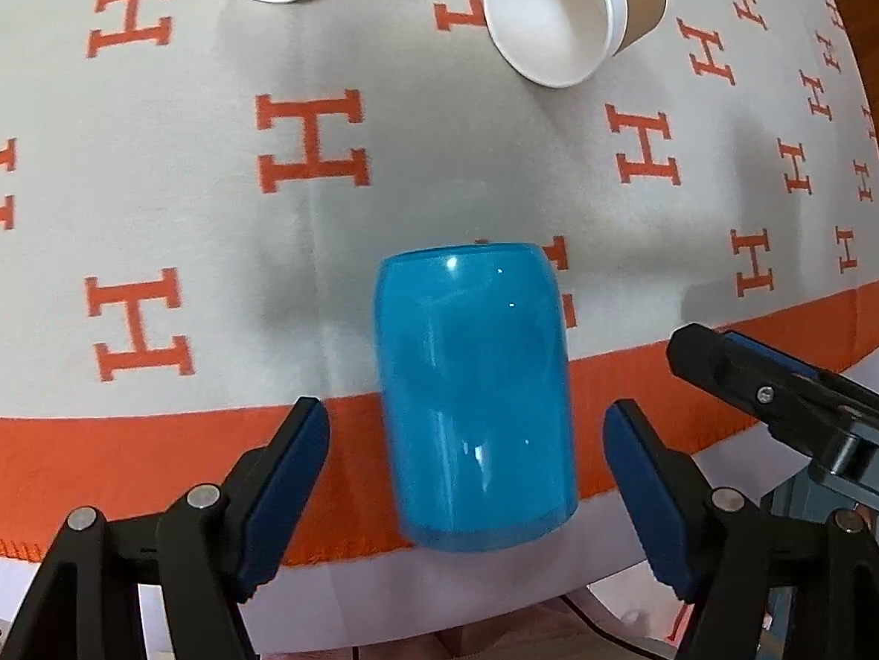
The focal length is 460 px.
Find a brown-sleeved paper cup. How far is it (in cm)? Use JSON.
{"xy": [574, 7], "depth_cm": 16.4}
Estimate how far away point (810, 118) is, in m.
0.299
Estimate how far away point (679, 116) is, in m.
0.240
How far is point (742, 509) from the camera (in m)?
0.067
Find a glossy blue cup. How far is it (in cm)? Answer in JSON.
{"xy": [474, 395], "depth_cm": 13.7}
